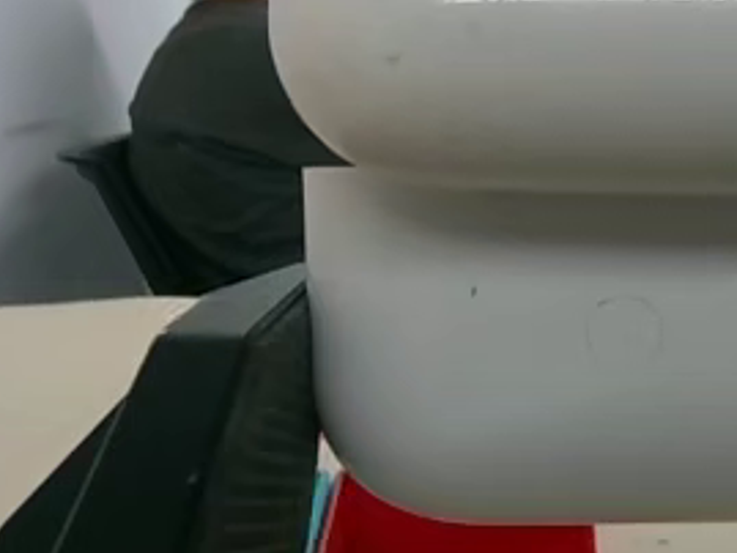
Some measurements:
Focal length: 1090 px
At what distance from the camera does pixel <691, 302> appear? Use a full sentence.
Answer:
The z-distance from the camera to pixel <691, 302> is 8.1 centimeters.
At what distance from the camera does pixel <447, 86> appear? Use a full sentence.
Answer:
The z-distance from the camera to pixel <447, 86> is 7.3 centimeters.
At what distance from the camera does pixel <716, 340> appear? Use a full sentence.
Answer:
The z-distance from the camera to pixel <716, 340> is 8.1 centimeters.
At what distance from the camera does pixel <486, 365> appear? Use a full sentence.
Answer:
The z-distance from the camera to pixel <486, 365> is 8.5 centimeters.
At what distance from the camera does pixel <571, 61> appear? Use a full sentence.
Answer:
The z-distance from the camera to pixel <571, 61> is 7.1 centimeters.
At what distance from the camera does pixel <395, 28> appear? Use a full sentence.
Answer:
The z-distance from the camera to pixel <395, 28> is 7.2 centimeters.
